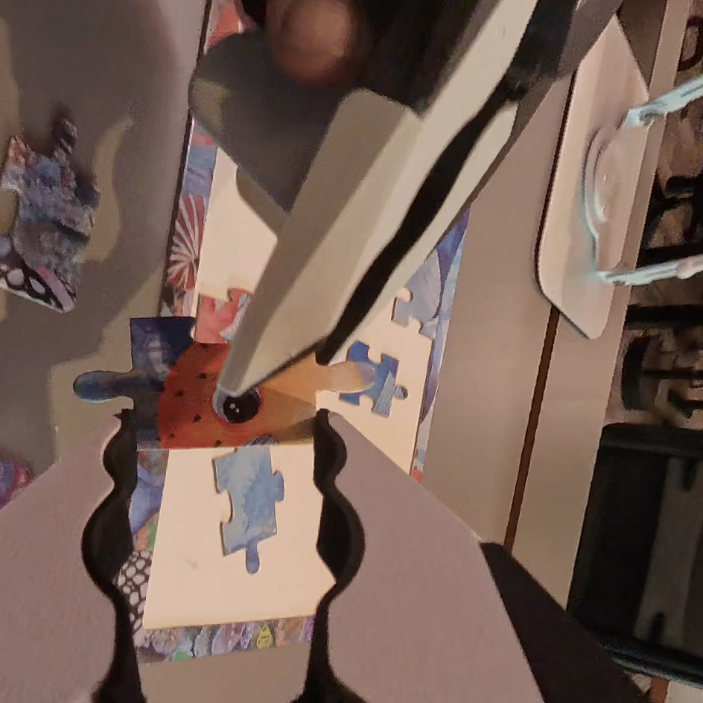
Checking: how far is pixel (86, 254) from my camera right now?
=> 21.2 centimeters.
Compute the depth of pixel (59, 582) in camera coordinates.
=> 7.2 centimeters.
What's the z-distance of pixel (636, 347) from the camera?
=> 345.0 centimeters.
